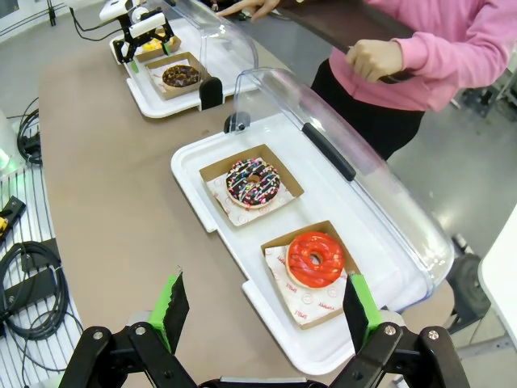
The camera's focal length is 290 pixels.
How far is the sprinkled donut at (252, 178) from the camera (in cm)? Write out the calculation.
Real size ≈ 9.1 cm
Opposite edges: (226, 183), (279, 183)
Size in the image = 279 - 226 = 53 px
Depth = focal length · real size / size in the image = 290 · 9.1 / 53 = 49.8 cm
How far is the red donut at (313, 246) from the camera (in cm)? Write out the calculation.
Real size ≈ 8.9 cm
Opposite edges: (315, 232), (315, 288)
Size in the image = 288 - 232 = 56 px
Depth = focal length · real size / size in the image = 290 · 8.9 / 56 = 46.1 cm
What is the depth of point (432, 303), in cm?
45.9
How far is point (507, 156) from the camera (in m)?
2.283
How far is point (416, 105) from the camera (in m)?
0.599
